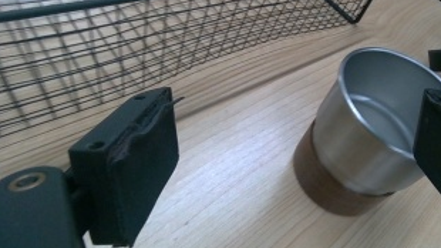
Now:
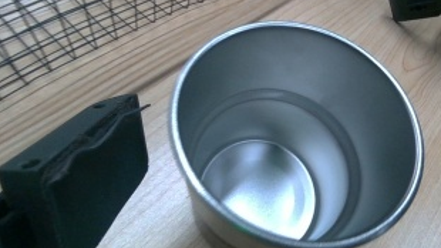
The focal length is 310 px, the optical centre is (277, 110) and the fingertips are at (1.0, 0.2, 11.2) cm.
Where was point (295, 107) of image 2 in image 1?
[376, 108]
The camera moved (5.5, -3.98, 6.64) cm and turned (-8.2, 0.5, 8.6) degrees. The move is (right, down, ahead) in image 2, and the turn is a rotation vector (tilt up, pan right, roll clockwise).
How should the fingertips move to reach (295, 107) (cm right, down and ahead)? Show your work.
In image 1: (376, 108)
Lens distortion: small
With the camera's turn undone = (376, 108) rotated by (8.2, -0.5, -8.6) degrees = (370, 49)
Disparity in x = 370 - 295 = 75 px
Pixels from centre = 370 - 277 = 93 px
Depth = (focal length * move right - pixels from centre * move ahead) / disparity = (310 * 5.5 - 93 * 6.64) / 75 = (1705 - 617.52) / 75 = 1087.48 / 75 = 14.5 cm
Right of the camera = (x - centre x) * depth / focal length = (295 - 277) * 14.5 / 310 = 0.8 cm
Down from the camera = (y - centre y) * depth / focal length = (107 - 110) * 14.5 / 310 = -0.1 cm
From the fingertips = (right, down, depth) - fingertips = (0.8, -0.1, 14.5) - (1.0, 0.2, 11.2) = (-0.2, -0.3, 3.3) cm
Between the fingers? no
